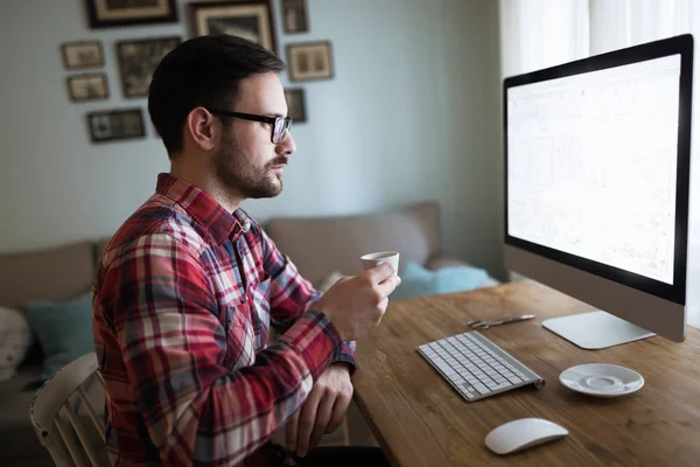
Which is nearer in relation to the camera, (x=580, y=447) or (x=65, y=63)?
(x=580, y=447)

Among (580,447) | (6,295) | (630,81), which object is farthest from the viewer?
(6,295)

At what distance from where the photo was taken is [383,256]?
1065 mm

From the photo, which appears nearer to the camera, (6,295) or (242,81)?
(242,81)

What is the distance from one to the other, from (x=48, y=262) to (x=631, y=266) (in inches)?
99.8

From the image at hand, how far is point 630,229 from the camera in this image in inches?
39.4

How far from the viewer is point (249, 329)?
1.08 metres

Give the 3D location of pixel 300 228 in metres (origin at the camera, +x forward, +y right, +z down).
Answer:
(2.75, -0.25, -0.03)

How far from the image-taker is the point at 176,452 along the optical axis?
755 mm

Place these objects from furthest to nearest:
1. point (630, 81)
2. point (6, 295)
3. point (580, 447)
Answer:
point (6, 295), point (630, 81), point (580, 447)

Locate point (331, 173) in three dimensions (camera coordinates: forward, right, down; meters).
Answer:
(2.96, -0.10, -0.33)

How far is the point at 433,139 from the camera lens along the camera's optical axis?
302cm

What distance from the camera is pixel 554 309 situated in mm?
1367

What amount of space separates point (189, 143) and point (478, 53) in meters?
2.30

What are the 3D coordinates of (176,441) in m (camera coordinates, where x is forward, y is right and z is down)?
(0.75, -0.24, 0.29)

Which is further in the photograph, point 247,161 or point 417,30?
point 417,30

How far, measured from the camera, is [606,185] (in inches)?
41.5

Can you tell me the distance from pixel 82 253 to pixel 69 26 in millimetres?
1114

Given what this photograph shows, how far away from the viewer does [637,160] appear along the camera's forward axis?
97 centimetres

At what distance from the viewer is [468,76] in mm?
2986

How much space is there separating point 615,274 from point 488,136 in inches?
83.9

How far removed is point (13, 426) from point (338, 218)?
1.64 m

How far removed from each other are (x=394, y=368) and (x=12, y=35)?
258 cm
